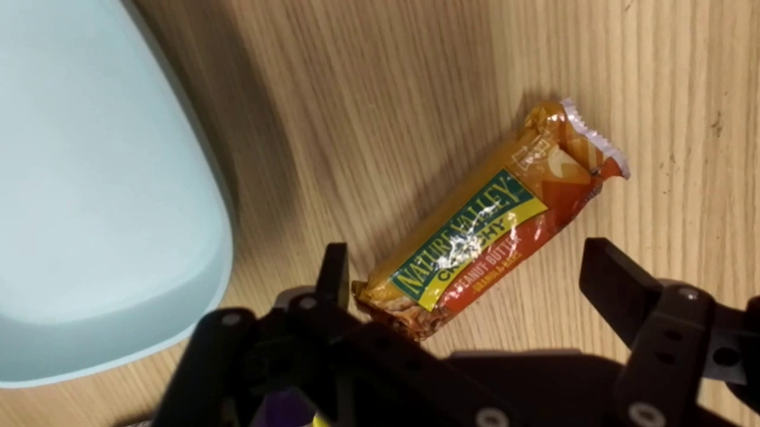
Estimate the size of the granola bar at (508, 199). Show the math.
Actual span ~ 12.0 cm
Edge pixels: (368, 313), (595, 130)
Span in pixels = sqrt((595 - 368)**2 + (313 - 130)**2) = 292 px
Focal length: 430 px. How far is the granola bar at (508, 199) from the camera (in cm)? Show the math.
Depth = focal length * actual span / span in pixels = 430 * 12.0 / 292 = 17.7 cm
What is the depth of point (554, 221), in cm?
17.1
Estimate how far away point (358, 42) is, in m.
0.173
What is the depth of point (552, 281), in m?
0.209
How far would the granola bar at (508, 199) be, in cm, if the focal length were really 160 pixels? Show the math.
Depth = focal length * actual span / span in pixels = 160 * 12.0 / 292 = 6.6 cm
